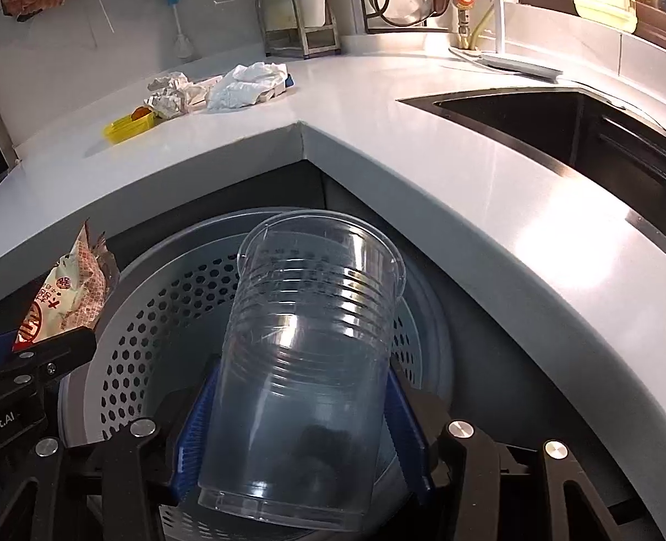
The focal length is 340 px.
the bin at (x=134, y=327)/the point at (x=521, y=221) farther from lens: the bin at (x=134, y=327)
